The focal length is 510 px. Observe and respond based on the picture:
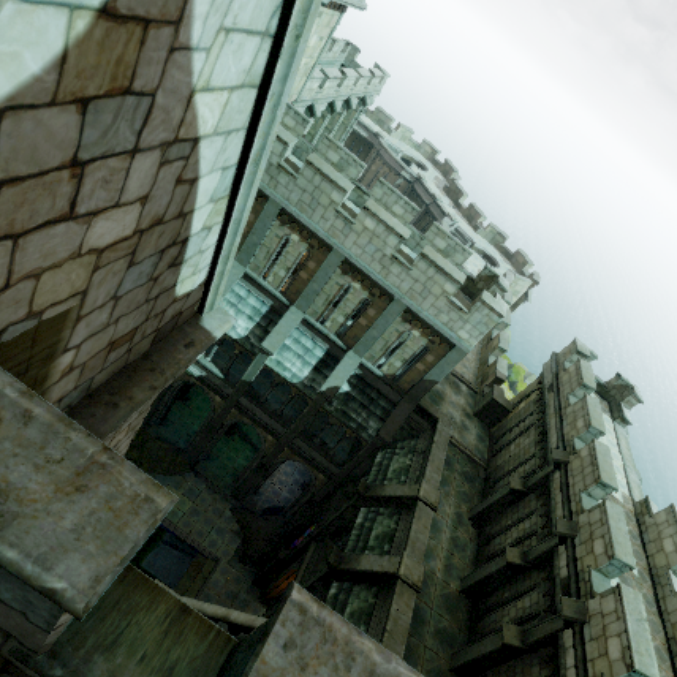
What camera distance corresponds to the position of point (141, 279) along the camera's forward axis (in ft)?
12.9

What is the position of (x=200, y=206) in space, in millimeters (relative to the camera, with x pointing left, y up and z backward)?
(1073, 1018, -4015)

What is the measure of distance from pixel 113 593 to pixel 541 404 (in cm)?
2273

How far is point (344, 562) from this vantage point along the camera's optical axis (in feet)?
53.7

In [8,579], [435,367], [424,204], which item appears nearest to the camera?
[8,579]

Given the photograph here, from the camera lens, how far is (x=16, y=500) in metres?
2.23

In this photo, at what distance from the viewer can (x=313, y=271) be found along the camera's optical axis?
21594mm

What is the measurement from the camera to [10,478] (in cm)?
227

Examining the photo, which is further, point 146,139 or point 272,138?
point 272,138

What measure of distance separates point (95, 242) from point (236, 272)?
1957cm

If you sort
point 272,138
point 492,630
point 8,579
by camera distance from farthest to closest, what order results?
1. point 492,630
2. point 272,138
3. point 8,579

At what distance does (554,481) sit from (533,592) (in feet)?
13.5

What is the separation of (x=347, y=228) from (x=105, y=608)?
60.0ft

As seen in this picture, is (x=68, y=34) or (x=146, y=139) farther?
(x=146, y=139)

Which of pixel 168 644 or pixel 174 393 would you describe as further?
pixel 174 393

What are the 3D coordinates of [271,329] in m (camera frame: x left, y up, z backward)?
(2.99, 0.35, -22.74)

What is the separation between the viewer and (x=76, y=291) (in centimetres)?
316

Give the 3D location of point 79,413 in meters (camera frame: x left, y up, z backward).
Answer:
(2.29, -0.67, -4.47)

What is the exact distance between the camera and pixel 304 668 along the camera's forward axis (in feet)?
7.76

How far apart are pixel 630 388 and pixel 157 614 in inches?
1008

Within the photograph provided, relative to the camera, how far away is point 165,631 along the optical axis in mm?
2886

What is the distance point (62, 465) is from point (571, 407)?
68.2 feet

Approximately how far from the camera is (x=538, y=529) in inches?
665
